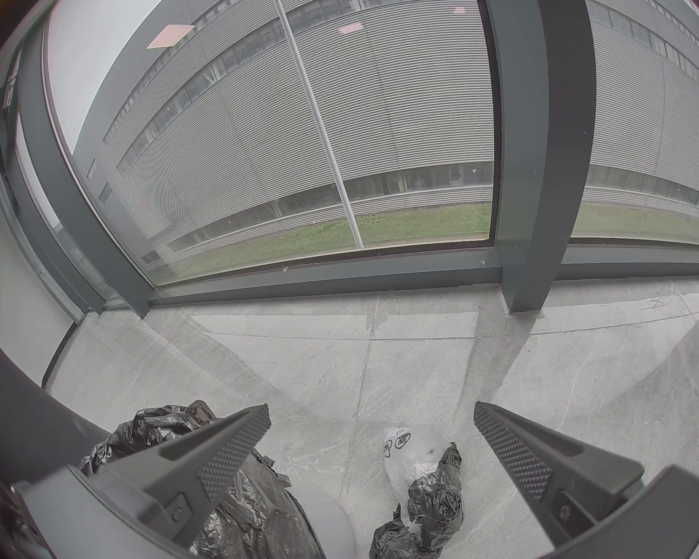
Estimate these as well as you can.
Work out how far the point at (300, 482) is from the camera's viewpoint. Measure in millimetres.

238 mm or so.

Work out how far the point at (284, 257) is from the camera's viewpoint. Measure in millimetres.

597 mm or so.

Work out how far the point at (409, 204) is from the camera's viewpoint. Measure in millimetres.

422 mm or so.

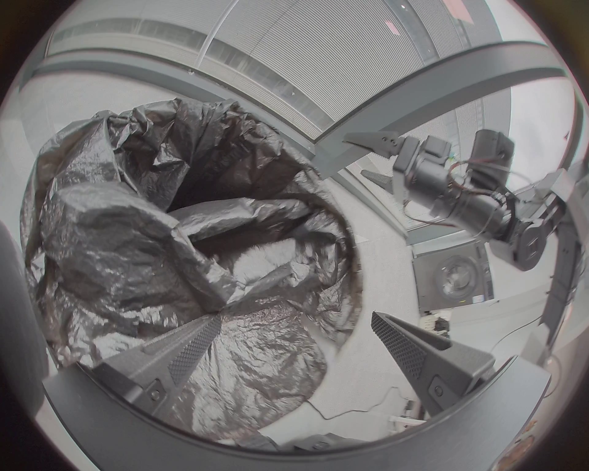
Work out how far the point at (338, 383) is from the camera's viewpoint. Measure in millimetres.

404 mm or so.

Work out how far the point at (306, 132) is from the camera's viewpoint. Measure in millimetres.

558 mm or so.

Work out how far the point at (317, 136) is from the camera's viewpoint. Measure in millimetres.

575 mm or so.

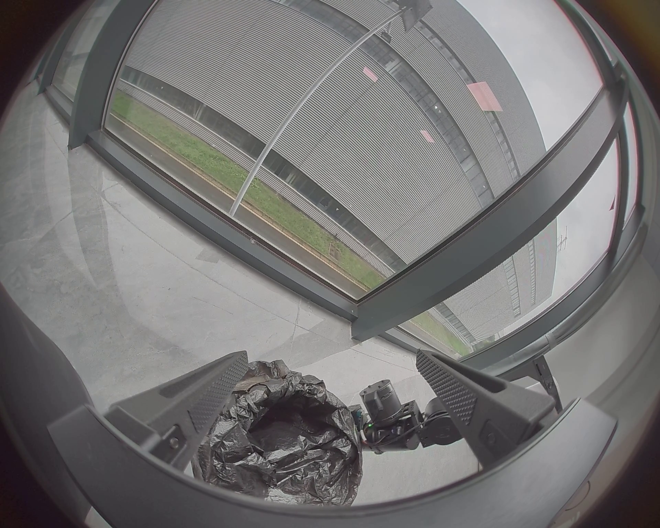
Work out how far the point at (343, 149) is from the camera's viewpoint. Measure in millimetres.

424 mm or so.

Work out how far the point at (289, 160) is from the camera's viewpoint. Measure in millimetres.

446 mm or so.

Work out how far the point at (407, 294) is from the camera's viewpoint. Measure in millimetres.

604 mm or so.

